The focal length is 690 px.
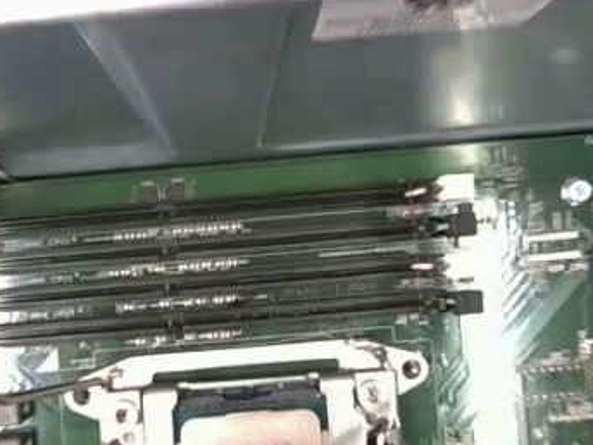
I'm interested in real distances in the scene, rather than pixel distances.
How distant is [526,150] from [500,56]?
94mm

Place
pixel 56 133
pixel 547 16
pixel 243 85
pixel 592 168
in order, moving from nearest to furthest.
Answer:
pixel 547 16 < pixel 243 85 < pixel 56 133 < pixel 592 168

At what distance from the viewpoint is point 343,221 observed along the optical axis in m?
0.20

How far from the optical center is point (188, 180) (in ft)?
0.64

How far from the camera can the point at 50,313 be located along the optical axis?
7.42 inches

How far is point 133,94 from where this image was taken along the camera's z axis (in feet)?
0.40

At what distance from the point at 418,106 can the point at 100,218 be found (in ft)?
0.31

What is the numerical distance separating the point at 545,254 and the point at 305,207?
0.07 meters

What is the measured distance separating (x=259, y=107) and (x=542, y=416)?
5.01 inches

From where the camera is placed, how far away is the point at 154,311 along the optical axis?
19.1 centimetres

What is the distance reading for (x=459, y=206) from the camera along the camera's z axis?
185 mm

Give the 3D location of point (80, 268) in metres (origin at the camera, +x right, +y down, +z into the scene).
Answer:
(-0.062, 0.013, 0.190)

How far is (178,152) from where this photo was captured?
7.16 inches

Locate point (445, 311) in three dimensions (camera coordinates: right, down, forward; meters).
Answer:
(0.039, 0.024, 0.188)

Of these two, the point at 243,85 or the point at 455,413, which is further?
the point at 455,413

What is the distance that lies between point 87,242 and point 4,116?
0.06 meters

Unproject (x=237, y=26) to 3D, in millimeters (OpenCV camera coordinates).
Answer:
(-8, -26, 91)

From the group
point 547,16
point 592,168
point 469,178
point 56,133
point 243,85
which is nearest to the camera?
point 547,16

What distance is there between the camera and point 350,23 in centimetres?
9.2

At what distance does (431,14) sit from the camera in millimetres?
92

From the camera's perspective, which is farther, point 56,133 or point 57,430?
point 57,430

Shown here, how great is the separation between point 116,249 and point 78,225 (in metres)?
0.01

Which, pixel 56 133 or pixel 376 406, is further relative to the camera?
pixel 376 406
